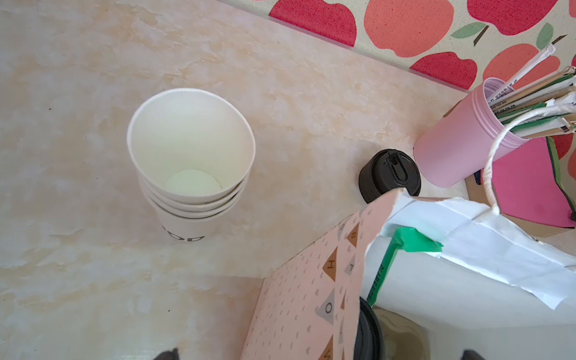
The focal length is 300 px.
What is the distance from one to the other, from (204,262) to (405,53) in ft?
1.887

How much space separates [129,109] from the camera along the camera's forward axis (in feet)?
1.316

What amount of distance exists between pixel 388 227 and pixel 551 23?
28.22 inches

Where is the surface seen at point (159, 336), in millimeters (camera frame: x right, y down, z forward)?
(-126, 147, 307)

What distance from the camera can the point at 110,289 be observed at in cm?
31.3

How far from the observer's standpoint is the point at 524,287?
0.630 ft

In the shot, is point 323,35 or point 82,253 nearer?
point 82,253

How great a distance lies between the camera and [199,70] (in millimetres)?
460

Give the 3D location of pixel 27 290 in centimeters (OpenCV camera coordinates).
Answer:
(-23.5, 9.6, 29.4)

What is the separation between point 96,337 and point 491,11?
0.780 meters

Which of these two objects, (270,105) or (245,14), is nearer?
(270,105)

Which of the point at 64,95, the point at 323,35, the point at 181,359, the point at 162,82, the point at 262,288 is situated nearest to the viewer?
the point at 181,359

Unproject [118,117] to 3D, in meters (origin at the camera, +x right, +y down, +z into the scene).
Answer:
(-0.204, -0.071, 0.392)

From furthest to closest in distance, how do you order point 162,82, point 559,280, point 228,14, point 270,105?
point 228,14
point 270,105
point 162,82
point 559,280

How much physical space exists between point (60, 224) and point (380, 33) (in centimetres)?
59.7

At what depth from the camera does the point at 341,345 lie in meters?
0.114

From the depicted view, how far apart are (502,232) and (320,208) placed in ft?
0.920

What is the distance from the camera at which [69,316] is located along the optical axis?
0.965ft

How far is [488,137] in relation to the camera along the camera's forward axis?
0.403 m

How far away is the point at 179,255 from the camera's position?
344 millimetres

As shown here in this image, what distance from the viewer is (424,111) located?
1.955 ft

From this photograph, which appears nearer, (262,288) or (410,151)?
(262,288)

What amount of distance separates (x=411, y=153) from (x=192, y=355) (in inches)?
17.63
